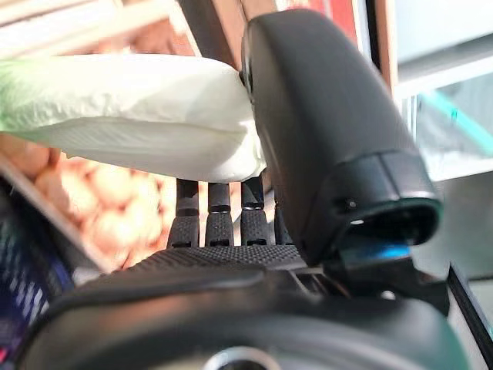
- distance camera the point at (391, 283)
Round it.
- Around 2 inches
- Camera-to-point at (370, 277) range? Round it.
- Around 2 inches
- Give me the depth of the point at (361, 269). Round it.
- Around 2 inches
